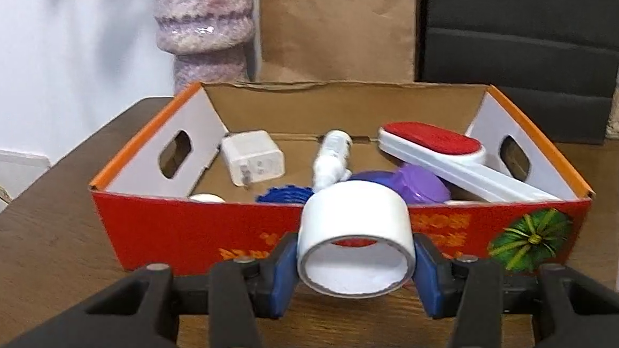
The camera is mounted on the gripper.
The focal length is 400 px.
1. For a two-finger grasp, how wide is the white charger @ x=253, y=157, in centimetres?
5.1 cm
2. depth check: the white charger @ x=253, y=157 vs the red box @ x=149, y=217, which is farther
The white charger
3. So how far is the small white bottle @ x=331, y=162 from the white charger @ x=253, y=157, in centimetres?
7.1 cm
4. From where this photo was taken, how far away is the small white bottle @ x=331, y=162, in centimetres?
35.3 cm
